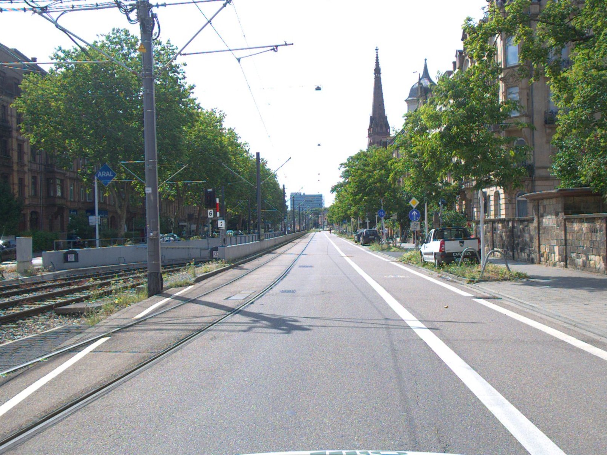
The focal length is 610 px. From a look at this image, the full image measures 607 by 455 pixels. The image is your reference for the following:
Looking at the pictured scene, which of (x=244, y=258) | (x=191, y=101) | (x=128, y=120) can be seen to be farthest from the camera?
(x=191, y=101)

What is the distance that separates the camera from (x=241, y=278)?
20285 millimetres

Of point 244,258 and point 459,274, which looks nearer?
point 459,274

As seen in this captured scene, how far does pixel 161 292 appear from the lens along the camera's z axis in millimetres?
15888

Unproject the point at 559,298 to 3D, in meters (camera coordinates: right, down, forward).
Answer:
(5.32, 1.42, 12.57)

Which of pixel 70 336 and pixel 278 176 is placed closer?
pixel 70 336

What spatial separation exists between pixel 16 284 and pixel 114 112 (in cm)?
3506

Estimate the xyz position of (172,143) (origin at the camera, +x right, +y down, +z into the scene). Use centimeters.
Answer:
(-1320, -811, 6246)

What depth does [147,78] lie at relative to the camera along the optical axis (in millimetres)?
15827

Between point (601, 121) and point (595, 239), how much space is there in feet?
12.7

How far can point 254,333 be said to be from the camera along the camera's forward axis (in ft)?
29.9

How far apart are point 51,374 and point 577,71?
13963 millimetres

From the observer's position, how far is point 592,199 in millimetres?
20682

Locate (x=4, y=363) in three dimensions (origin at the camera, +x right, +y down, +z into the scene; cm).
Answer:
(-352, 153, 736)

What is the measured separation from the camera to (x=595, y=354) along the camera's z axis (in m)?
7.43

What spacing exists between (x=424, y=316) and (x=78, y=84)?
170 feet

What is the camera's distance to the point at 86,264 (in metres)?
32.5

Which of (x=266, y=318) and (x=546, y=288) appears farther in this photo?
(x=546, y=288)

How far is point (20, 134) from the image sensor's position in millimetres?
67209

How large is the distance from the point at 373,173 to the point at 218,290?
113ft

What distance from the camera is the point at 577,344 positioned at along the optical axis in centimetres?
811

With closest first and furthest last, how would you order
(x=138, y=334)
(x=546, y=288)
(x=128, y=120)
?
(x=138, y=334) < (x=546, y=288) < (x=128, y=120)

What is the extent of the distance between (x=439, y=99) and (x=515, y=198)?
29.7 m
